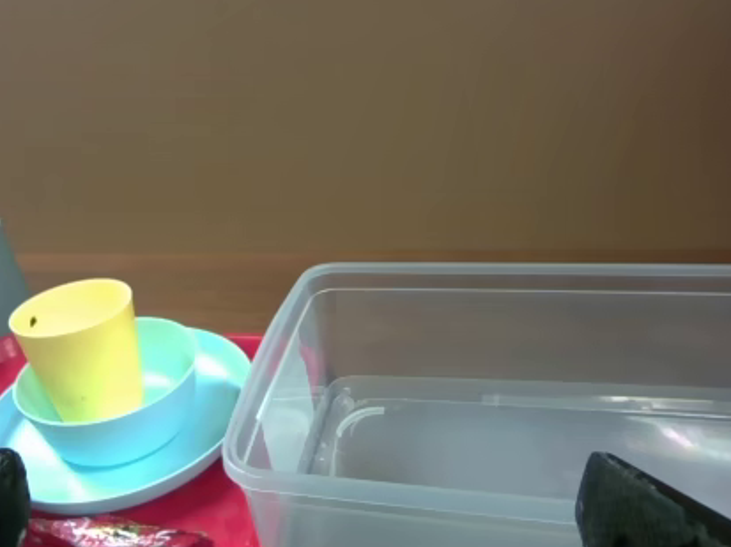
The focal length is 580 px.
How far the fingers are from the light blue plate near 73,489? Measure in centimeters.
About 28.5 cm
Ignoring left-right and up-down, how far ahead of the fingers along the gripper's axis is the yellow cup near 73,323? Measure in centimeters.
About 23.9 cm
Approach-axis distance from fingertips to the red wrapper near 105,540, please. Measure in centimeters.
About 13.3 cm
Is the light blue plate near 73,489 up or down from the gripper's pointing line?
Down
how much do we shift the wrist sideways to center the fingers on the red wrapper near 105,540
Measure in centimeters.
10.1 cm to the left
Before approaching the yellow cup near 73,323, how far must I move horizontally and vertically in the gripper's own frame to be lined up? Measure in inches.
5.7 in to the left, then 4.3 in down
